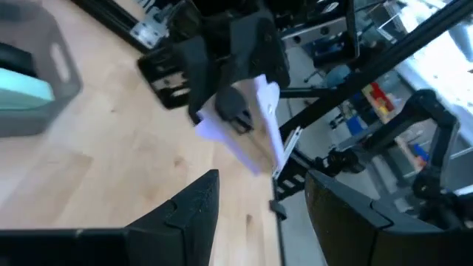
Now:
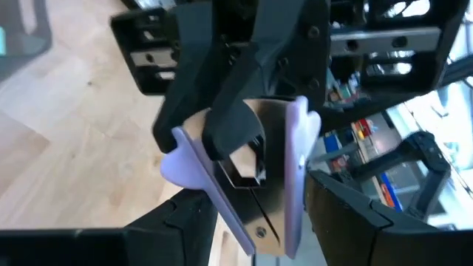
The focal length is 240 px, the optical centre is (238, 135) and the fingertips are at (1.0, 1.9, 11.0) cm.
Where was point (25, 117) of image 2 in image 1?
[73, 143]
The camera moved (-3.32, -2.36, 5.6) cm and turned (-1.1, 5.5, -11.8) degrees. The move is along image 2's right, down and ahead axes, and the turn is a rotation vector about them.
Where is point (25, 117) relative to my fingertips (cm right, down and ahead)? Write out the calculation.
Same point in image 1: (73, 143)
Lens distortion: small
With the camera's turn undone = (73, 143) rotated by (1.1, -5.5, 11.8) degrees = (39, 100)
Disparity in y = 100 - 117 = -17 px
Pixels from centre = 100 - 135 = -35 px
Depth = (focal length × move down - pixels from centre × move ahead) / disparity = (240 × (-2.36) - (-35) × 5.6) / (-17) = (-566.4 - (-196)) / (-17) = -370.4 / (-17) = 21.8 cm
Right of the camera ≈ -19.6 cm
Down from the camera ≈ -1.7 cm
From the fingertips = (right, down, depth) - fingertips = (-19.6, -1.7, 21.8) - (1.0, 1.9, 11.0) = (-20.6, -3.6, 10.8) cm
Is that point where the fingertips would close? no
